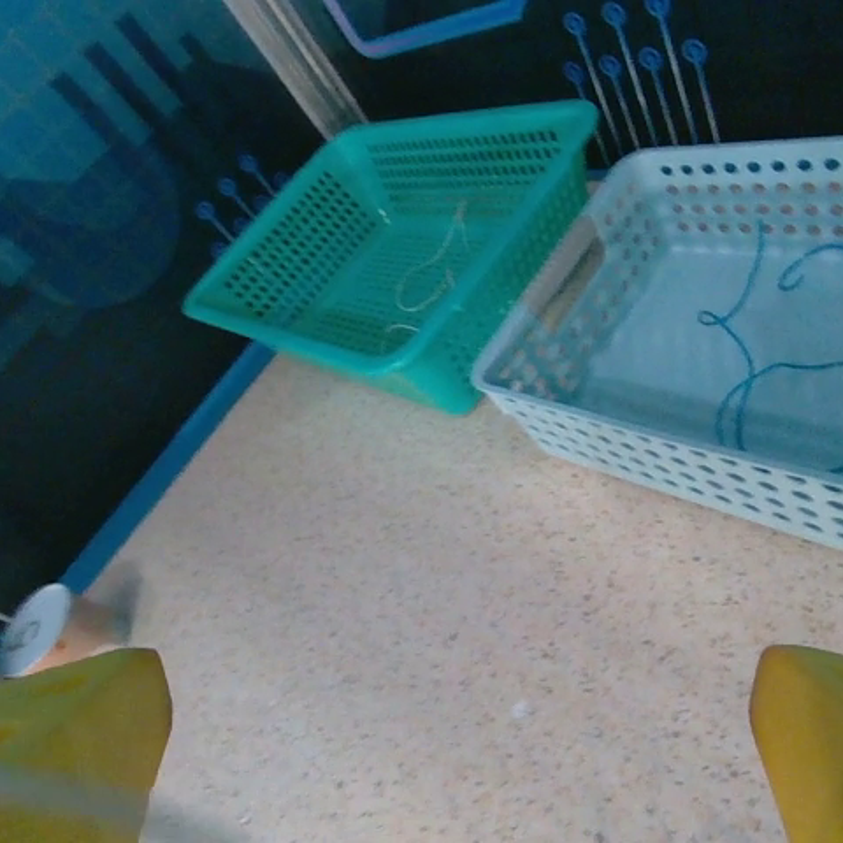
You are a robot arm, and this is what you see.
What lateral offset separates the pale basket @ [708, 466] from the gripper's fingertips?
Right: 12.0 cm
how far till the fingertips are even with the pale basket @ [708, 466]
21.5 cm
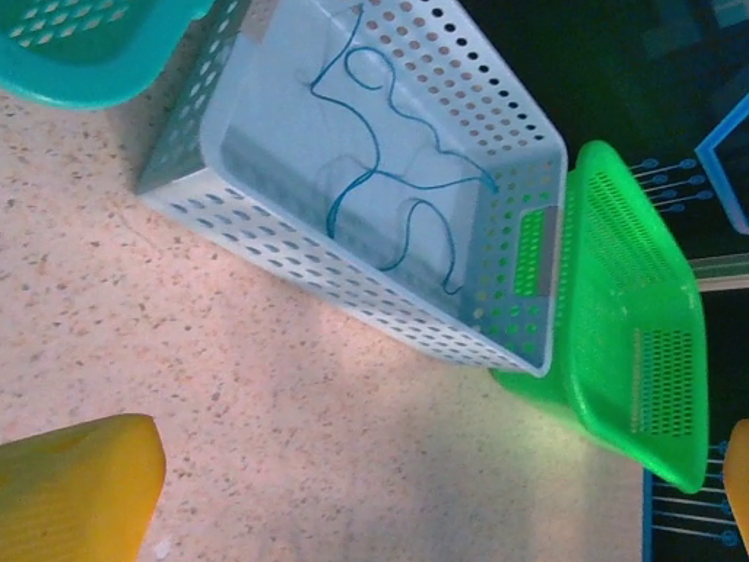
What lateral offset separates the pale blue basket @ [216, 170] from the gripper's fingertips?
Left: 8.7 cm
how far till the fingertips are even with the pale blue basket @ [216, 170]
13.8 cm
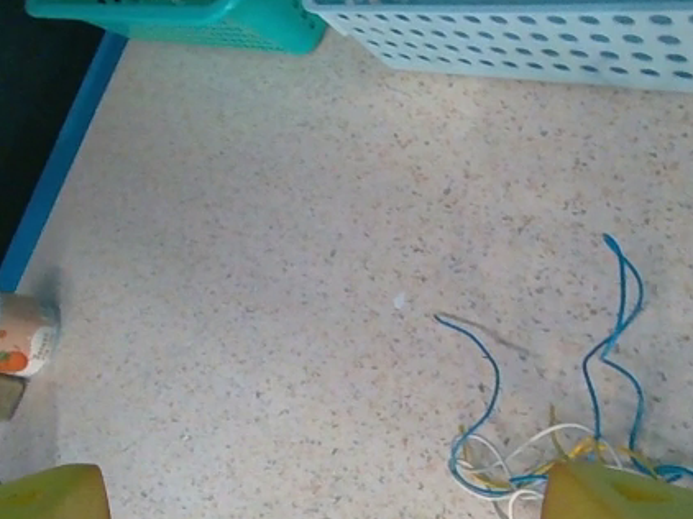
What lateral offset separates the white basket @ [608, 30] from the gripper's fingertips?
Right: 12.6 cm
how far till the fingertips are even with the white basket @ [608, 30]
22.6 cm
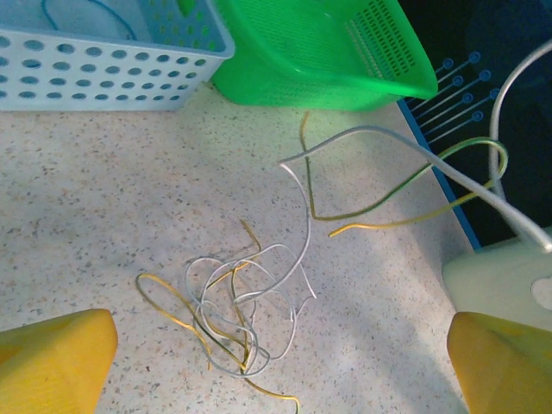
What lateral offset separates the pale blue basket @ [86, 69] from the gripper's fingertips?
Left: 12.2 cm
how far till the fingertips are even with the pale blue basket @ [86, 69]
15.4 cm
